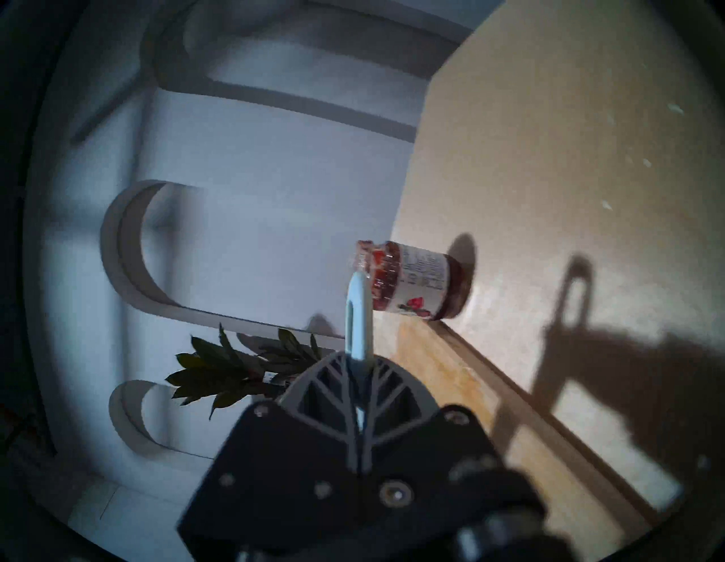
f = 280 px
**Question:** How far from the surface at (412, 77) is the surface at (620, 199)? Report lengths in m. Leave out the unit.
**Answer:** 1.930

**Question:** what's the real distance the surface at (586, 288) to the surface at (620, 345)
Report lengths in m. Leave out the unit.
**Answer:** 0.032

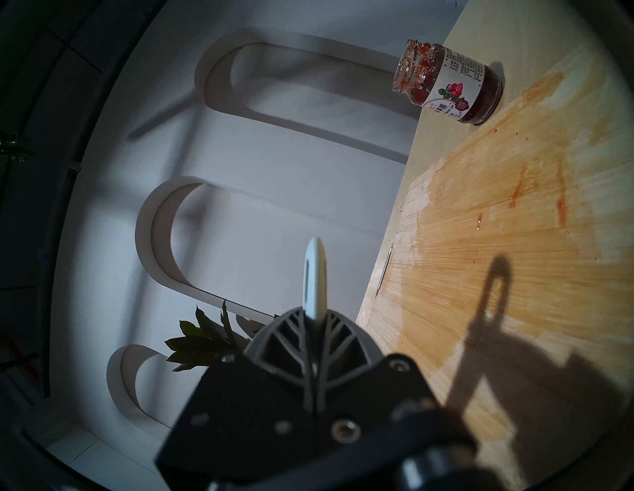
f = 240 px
**Question:** How far from the surface at (212, 260) is the surface at (151, 78)? Report lengths in m. Leave out the unit.
**Answer:** 1.586

**Question:** what's the real distance the surface at (350, 196) to the surface at (314, 39)
Report lengths in m. Leave out the unit.
**Answer:** 1.267

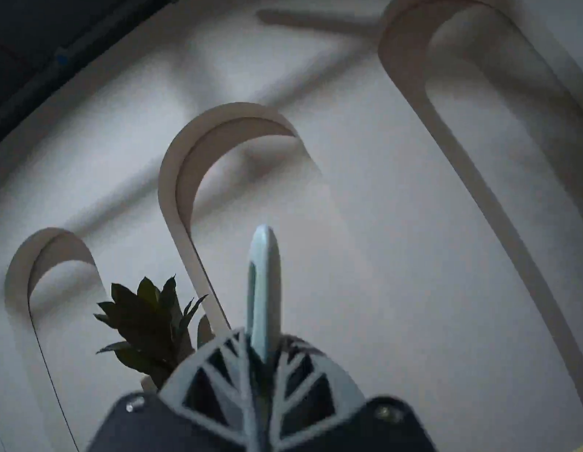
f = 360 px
**Question:** How far from the surface at (18, 247) is the surface at (216, 257)? Report lengths in m. Leave out the unit.
**Answer:** 1.306

**Question:** what's the real distance the surface at (543, 365) to the surface at (59, 300)
Report lengths in m. Leave out the unit.
**Answer:** 2.619

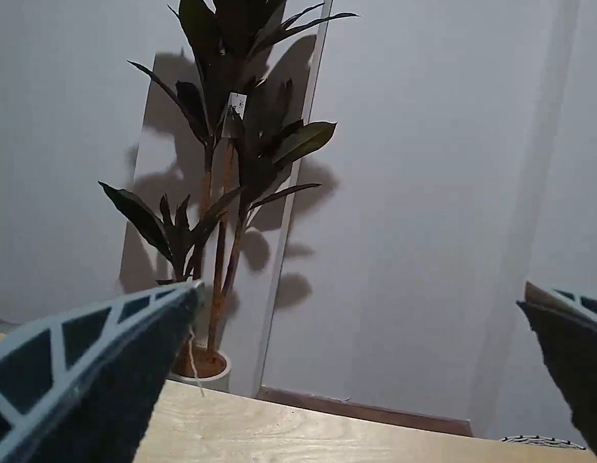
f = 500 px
**Question:** How far from the surface at (393, 353) is the surface at (564, 201)? Report lengths in m. Leave out the unit.
**Answer:** 0.819

**Question:** what's the real distance the surface at (524, 211) to the surface at (461, 262)
Report lengths in m. Leave out the unit.
**Answer:** 0.291

